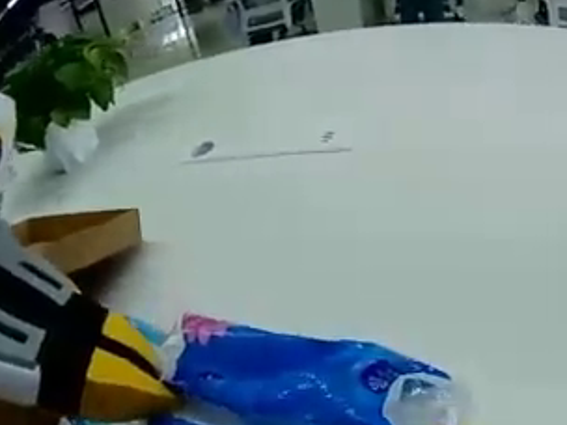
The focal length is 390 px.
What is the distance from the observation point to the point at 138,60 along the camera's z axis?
5.71 m

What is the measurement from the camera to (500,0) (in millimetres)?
2269

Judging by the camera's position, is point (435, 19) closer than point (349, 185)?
No

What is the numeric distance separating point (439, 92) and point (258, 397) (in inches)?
20.86

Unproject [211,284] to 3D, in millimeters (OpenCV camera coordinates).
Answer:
(-71, 66, 371)

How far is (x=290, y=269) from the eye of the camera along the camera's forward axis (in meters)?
0.35

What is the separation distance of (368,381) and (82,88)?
33.09 inches

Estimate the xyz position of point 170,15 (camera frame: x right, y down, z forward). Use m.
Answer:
(-1.967, -3.062, 5.507)

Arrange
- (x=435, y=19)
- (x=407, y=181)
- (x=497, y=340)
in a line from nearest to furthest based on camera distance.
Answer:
(x=497, y=340)
(x=407, y=181)
(x=435, y=19)

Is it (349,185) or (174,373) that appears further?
(349,185)

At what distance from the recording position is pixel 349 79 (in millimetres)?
665

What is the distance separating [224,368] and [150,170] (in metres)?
0.54

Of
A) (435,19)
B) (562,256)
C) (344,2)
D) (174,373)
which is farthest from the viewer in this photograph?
(344,2)

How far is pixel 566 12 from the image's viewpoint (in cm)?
162.8

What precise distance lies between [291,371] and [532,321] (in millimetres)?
193

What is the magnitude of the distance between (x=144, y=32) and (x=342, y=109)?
6356mm

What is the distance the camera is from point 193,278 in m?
0.39

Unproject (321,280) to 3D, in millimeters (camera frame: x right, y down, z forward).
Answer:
(32, 57, 326)

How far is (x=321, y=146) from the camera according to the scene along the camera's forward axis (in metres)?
0.50

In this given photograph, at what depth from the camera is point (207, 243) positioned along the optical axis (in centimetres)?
42.2

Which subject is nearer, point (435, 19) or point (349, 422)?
point (349, 422)

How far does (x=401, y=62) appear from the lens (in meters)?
0.67

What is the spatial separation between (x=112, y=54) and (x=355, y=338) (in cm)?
87.4
